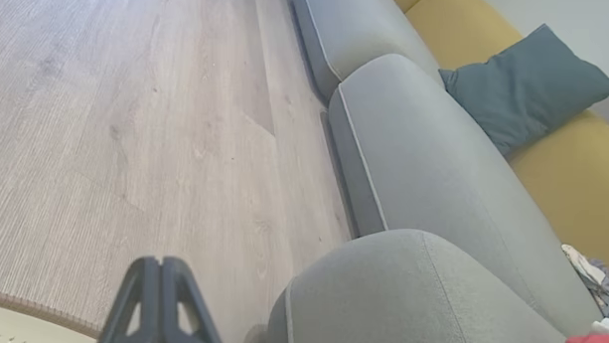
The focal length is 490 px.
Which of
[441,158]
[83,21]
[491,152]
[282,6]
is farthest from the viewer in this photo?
[282,6]

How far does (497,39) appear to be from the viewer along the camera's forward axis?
246.6cm

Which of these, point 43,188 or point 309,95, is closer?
point 43,188

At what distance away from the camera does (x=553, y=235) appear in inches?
57.83

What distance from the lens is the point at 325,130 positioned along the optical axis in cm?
187.1

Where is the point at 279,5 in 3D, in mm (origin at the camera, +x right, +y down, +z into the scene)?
(-136, -833, 2575)

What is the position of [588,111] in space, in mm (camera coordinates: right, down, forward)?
(965, -201, 2007)

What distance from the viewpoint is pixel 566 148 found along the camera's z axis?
1.889 metres

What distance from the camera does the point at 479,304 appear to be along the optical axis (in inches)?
24.81

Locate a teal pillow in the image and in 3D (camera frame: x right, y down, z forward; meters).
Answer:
(525, 85), at (0.761, -0.302, 2.014)

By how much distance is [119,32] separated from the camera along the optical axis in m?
1.130

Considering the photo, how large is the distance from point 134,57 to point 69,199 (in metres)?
0.530

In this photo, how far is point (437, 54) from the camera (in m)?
2.662

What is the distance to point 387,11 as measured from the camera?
89.03 inches

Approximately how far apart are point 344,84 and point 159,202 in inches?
46.71

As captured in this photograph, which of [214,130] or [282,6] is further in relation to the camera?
[282,6]

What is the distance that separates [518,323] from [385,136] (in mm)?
958

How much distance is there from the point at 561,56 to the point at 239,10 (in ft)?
3.916
